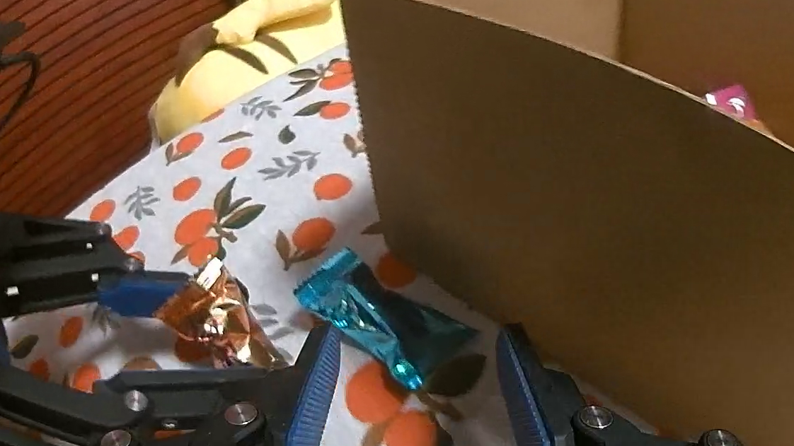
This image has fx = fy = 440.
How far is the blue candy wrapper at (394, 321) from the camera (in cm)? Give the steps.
Real size ≈ 6.1 cm
Endpoints: (322, 264), (443, 361)
Size in pixels = √((443 - 322)² + (361 - 264)²) = 155 px
Distance = focal length · real size / size in pixels = 440 · 6.1 / 155 = 17.3 cm
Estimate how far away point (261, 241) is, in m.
0.208
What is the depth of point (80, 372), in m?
0.157
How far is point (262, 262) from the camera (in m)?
0.199
